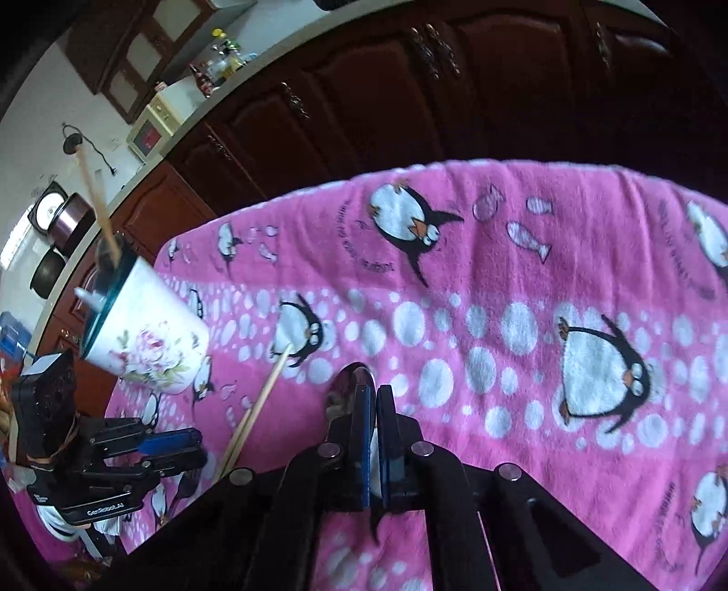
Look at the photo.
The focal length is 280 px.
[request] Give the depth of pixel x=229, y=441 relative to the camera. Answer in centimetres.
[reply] Depth: 17.6 cm.
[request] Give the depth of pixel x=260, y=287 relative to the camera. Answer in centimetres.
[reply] Depth: 23.1 cm.
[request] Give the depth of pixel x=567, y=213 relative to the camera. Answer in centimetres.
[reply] Depth: 10.3 cm.
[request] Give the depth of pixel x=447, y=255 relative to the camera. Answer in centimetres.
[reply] Depth: 14.2 cm.
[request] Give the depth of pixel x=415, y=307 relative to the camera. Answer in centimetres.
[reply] Depth: 15.6 cm.
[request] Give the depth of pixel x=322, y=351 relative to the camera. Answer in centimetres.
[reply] Depth: 17.9 cm.
